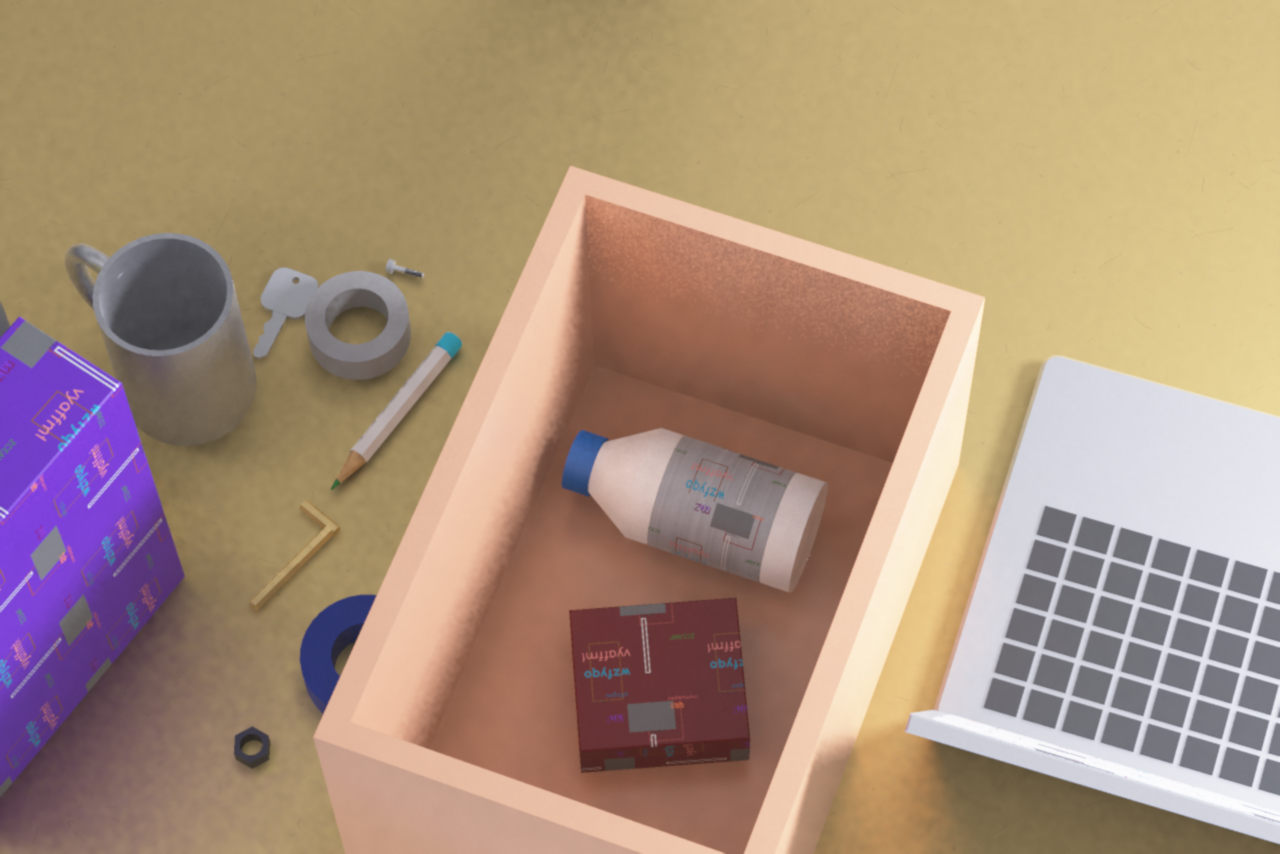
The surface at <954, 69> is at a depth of 1.76 m.
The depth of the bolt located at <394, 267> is 1.71 m.
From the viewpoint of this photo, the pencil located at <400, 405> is 1.67 m away.
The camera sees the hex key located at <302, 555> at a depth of 1.64 m.
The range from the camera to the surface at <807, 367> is 1.60 m.
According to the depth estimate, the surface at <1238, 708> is 1.59 m from the camera.
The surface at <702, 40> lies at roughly 1.77 m from the camera.
